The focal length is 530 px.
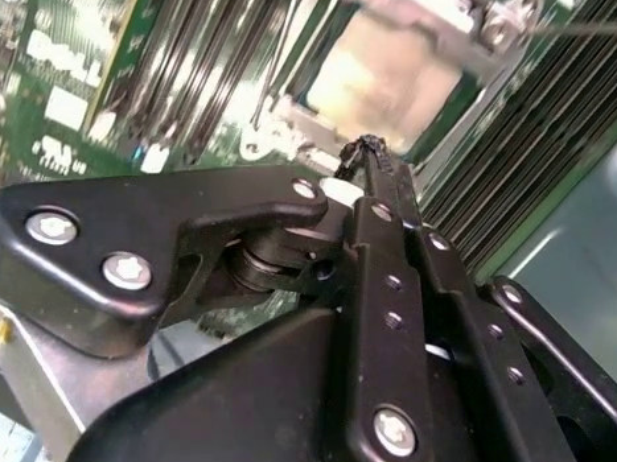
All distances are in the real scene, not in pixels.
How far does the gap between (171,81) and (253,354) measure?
136 mm

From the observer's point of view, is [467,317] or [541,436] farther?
[467,317]

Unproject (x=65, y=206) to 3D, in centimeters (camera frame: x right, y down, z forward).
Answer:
(-3.6, -0.4, 7.8)

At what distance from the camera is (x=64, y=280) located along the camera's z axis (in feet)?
0.223

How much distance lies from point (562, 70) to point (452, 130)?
0.043 m

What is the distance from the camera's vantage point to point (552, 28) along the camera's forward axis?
17.2cm

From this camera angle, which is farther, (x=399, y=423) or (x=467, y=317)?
(x=467, y=317)

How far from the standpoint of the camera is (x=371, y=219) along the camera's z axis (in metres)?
0.117

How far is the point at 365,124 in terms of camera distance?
18.7cm

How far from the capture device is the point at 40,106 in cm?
19.7

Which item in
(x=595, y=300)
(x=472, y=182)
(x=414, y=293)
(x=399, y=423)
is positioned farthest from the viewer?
(x=472, y=182)

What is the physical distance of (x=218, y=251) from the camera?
4.11 inches

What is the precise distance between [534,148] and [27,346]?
181 mm

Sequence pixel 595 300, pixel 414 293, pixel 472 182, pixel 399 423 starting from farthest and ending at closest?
pixel 472 182 > pixel 595 300 > pixel 414 293 > pixel 399 423

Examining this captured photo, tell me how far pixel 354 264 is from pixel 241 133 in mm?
113

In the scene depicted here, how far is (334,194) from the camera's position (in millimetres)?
138

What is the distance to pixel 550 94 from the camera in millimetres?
184

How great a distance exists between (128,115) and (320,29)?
0.074 metres

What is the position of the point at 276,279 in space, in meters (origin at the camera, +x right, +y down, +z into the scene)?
(-0.007, 0.010, 0.115)

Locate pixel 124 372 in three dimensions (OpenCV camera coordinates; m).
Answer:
(-0.025, 0.019, 0.074)

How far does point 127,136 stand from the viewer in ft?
0.610

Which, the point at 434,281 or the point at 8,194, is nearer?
the point at 8,194
